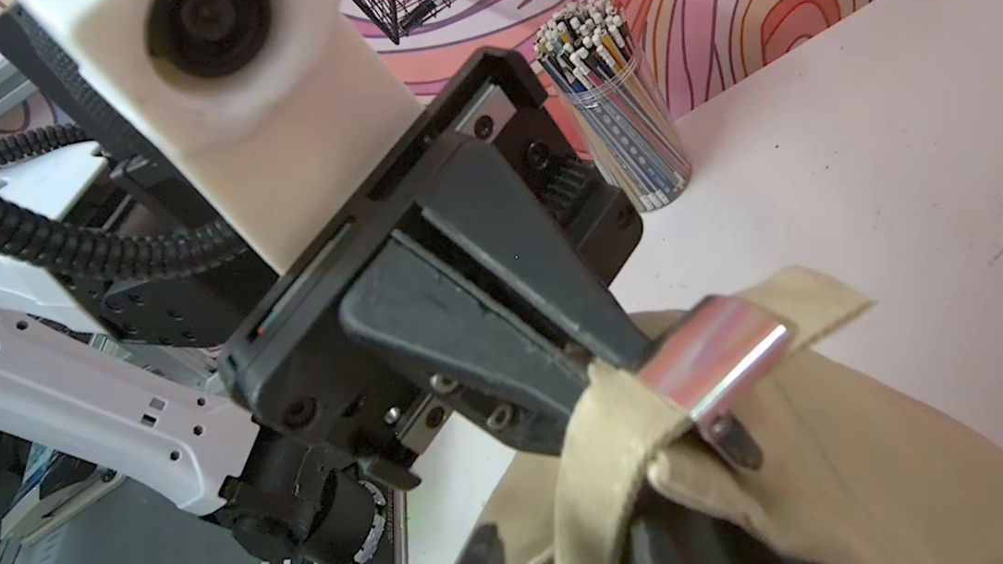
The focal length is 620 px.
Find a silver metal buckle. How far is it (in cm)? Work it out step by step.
Position in the image: (725, 361)
Endpoints: (672, 402), (759, 309)
Size in pixels = sqrt((759 - 672)^2 + (402 - 309)^2) = 127 px
True size ≈ 2.0 cm
Depth = focal length * true size / size in pixels = 620 * 2.0 / 127 = 9.8 cm
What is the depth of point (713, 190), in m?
0.599
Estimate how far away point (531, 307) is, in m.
0.126
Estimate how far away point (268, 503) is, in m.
0.435
